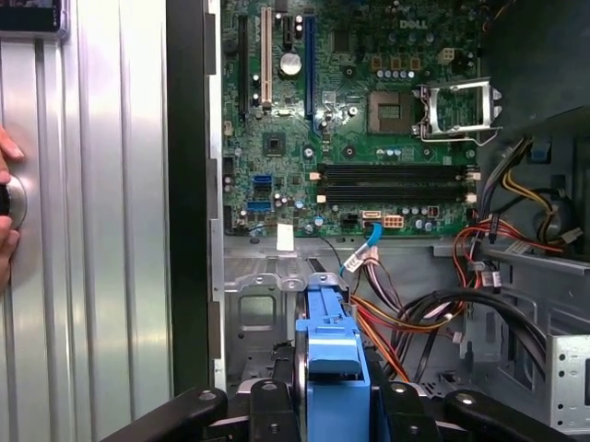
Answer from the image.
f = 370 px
From where this photo was taken, how far away is the point at column 263, row 288?
(a) 36 centimetres
(b) 77 centimetres
Answer:
(a)
Need the camera-distance difference: the point at column 54, row 177 minus the point at column 253, row 418.
(a) 26 centimetres
(b) 14 centimetres
(c) 49 centimetres
Answer:
(a)
Measure how far the point at column 54, row 177 and the point at column 295, row 187 are from each other.
(a) 23 centimetres
(b) 11 centimetres
Answer:
(a)
nearer the camera? the point at column 265, row 164 or the point at column 191, row 75
(a) the point at column 191, row 75
(b) the point at column 265, row 164
Answer:
(a)
How far off is the point at column 308, row 44 from whoever took this picture?
(a) 15 centimetres
(b) 52 centimetres
(c) 34 centimetres
(d) 22 centimetres
Answer:
(c)
Looking at this photo, what's the depth of the point at column 295, row 187?
(a) 35 centimetres
(b) 23 centimetres
Answer:
(a)
What's the 3D distance the point at column 253, row 418 to the point at column 263, row 288?
(a) 27 centimetres
(b) 57 centimetres
Answer:
(a)
How far is the point at column 265, row 164 away from the point at column 308, row 44?
(a) 12 centimetres
(b) 7 centimetres
Answer:
(a)
